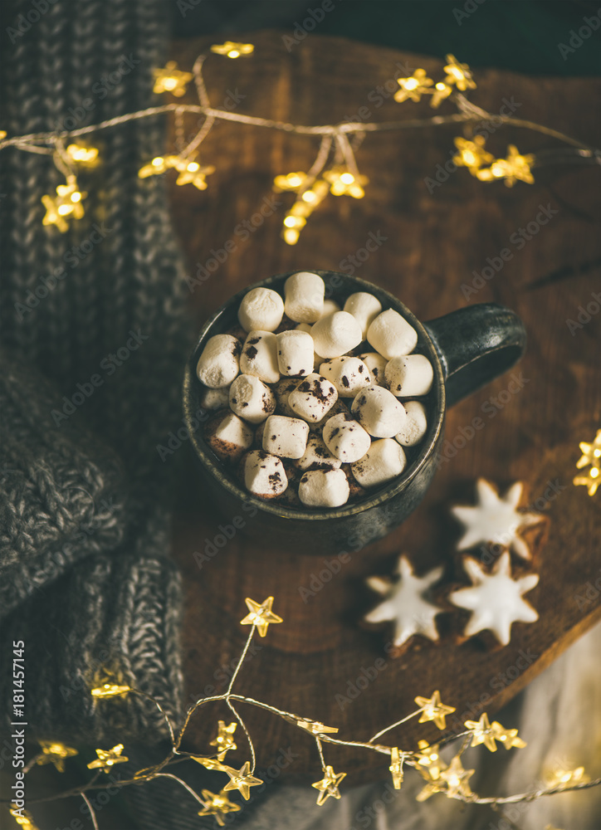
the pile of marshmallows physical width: 8.0 cm.
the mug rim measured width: 8.7 cm.
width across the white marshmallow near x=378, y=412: 1.5 cm.
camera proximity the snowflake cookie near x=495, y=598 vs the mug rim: The mug rim.
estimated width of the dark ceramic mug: 9.4 cm.
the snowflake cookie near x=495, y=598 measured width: 3.8 cm.
